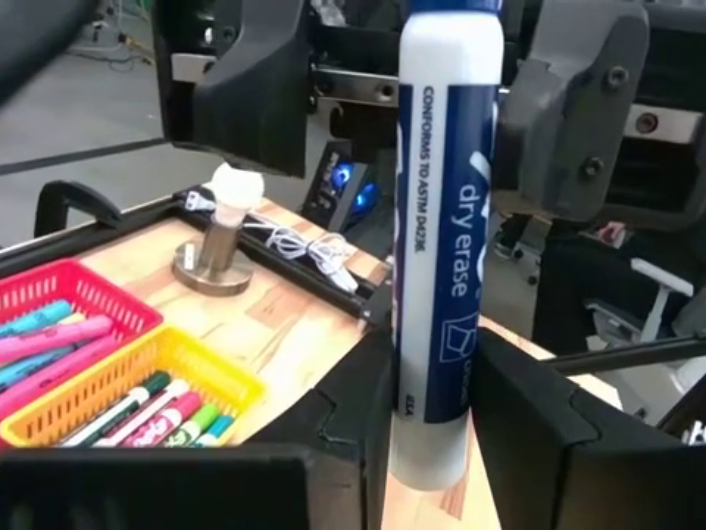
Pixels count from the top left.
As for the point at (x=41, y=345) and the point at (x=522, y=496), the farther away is the point at (x=41, y=345).
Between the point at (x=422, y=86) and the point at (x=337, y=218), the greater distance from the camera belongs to the point at (x=337, y=218).
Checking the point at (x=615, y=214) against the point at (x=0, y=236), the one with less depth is the point at (x=615, y=214).
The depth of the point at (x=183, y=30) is 15 cm.
